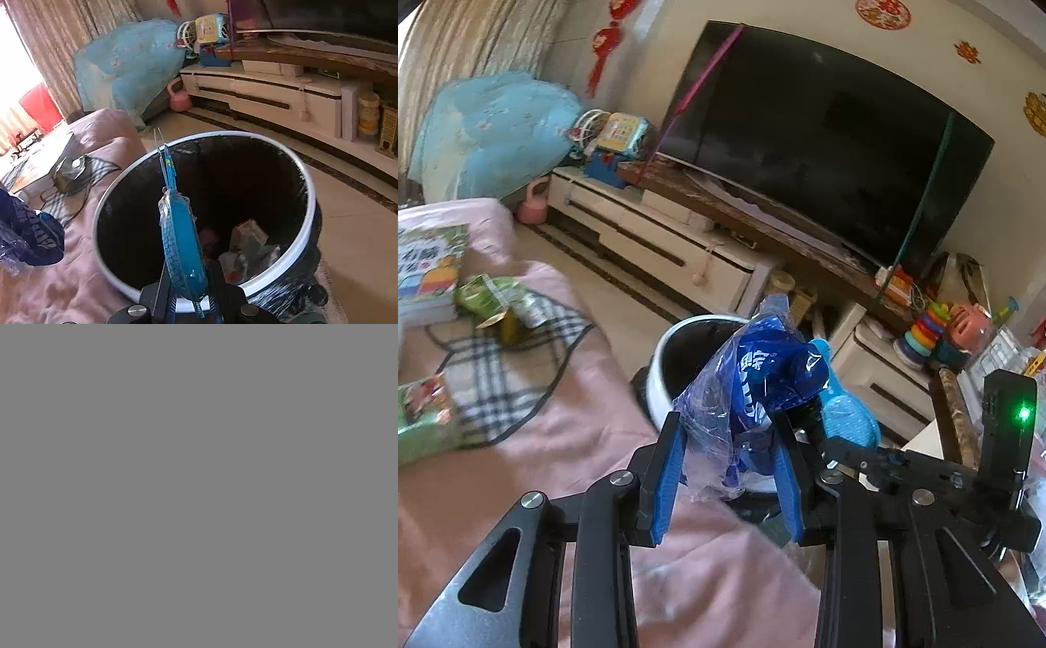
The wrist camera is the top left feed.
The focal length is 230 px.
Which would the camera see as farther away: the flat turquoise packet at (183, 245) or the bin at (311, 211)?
bin
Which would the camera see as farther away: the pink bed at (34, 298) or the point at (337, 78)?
point at (337, 78)
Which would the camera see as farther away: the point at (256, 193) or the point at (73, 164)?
point at (73, 164)
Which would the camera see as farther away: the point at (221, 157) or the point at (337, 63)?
point at (337, 63)
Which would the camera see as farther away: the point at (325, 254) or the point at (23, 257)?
point at (325, 254)
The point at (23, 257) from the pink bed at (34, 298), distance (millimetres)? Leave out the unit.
115
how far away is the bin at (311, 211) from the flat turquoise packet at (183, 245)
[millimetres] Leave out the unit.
105
